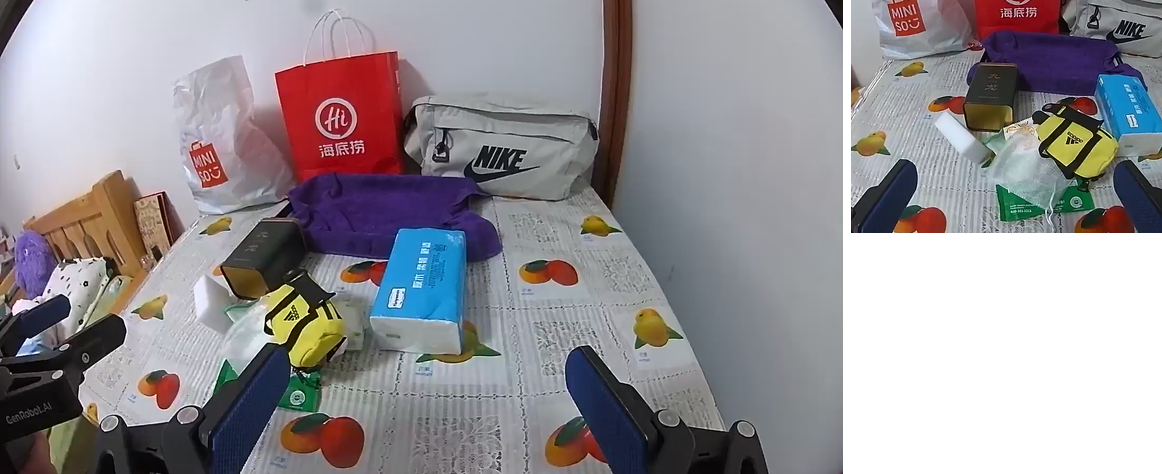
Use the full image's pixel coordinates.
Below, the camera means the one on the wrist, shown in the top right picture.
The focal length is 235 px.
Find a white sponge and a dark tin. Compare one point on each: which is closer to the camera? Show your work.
White sponge: pixel (966, 139), depth ~ 30.8 cm
Dark tin: pixel (991, 99), depth ~ 36.2 cm
Compare the depths: 30.8 < 36.2
Closer: white sponge
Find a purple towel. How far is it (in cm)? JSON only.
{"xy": [1050, 62], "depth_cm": 56.3}
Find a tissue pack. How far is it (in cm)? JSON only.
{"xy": [1131, 120], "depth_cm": 32.8}
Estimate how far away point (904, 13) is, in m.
0.480
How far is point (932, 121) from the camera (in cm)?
40.8
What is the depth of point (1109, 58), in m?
0.554
